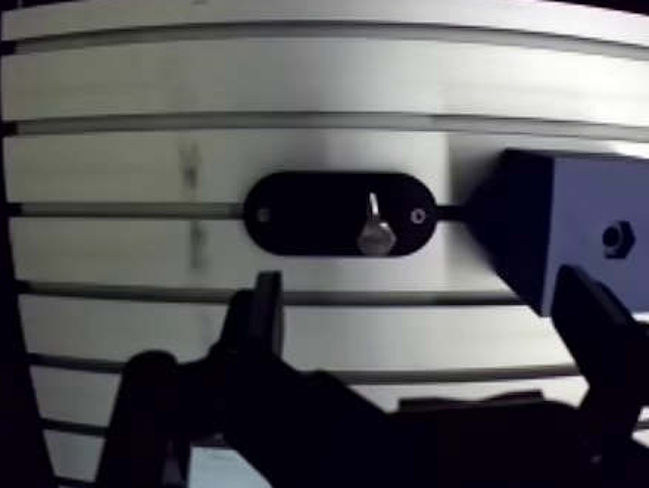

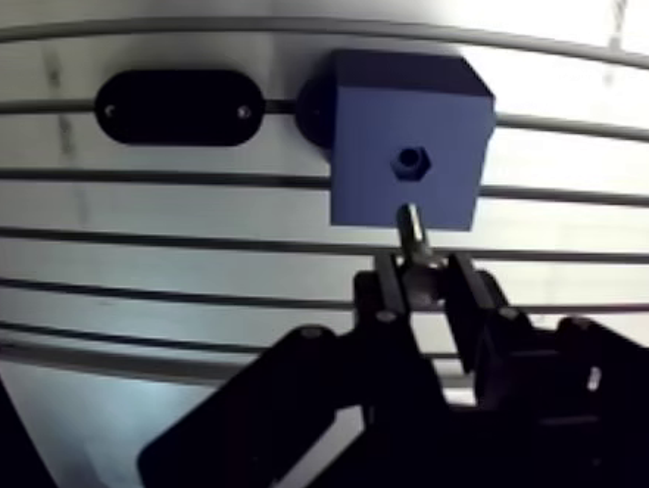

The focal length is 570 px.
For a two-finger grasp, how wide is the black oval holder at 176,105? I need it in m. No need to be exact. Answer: 0.04 metres
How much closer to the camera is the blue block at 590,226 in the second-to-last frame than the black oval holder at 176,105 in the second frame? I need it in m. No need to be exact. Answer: 0.08 metres
